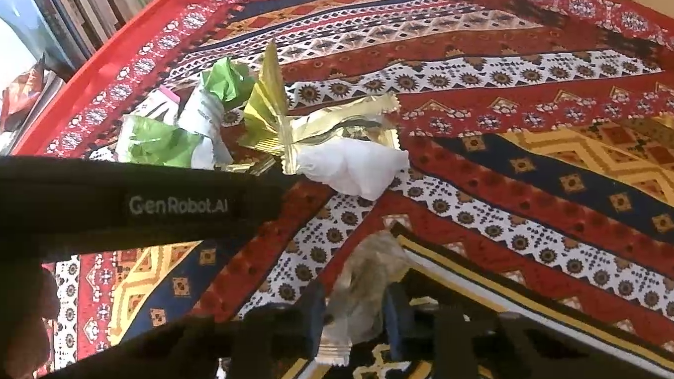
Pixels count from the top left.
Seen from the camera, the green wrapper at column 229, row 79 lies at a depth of 22.2 cm.
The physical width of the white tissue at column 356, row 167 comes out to 3.1 cm.
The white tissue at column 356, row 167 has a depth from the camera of 19.6 cm.
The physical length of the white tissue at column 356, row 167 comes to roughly 5.4 cm.
